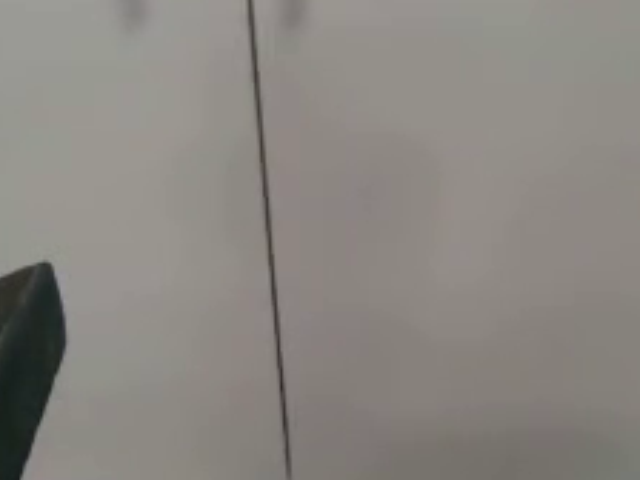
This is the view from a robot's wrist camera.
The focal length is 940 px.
Prompt: how far away is point (x=618, y=392) from the camera in this shot
Answer in cm. Round it. Just the number.
Response: 66

Prompt: how about point (x=455, y=127), is it farther than 26 cm from the camera
Return a boolean.
Response: True

Prompt: I want to know how far point (x=630, y=104) is from the camera. Answer in cm. Round it. Just the number.
Response: 51

Prompt: What's the depth of point (x=284, y=201) in this frame? Answer in cm. Round it. Just the number.
Response: 55

Prompt: How far into the scene is point (x=581, y=410), counting from the camera? Answer in cm. Round it. Just the number.
Response: 67

Prompt: Distance of point (x=235, y=464) from the lens? Answer in cm. Round it. Just the number.
Response: 71

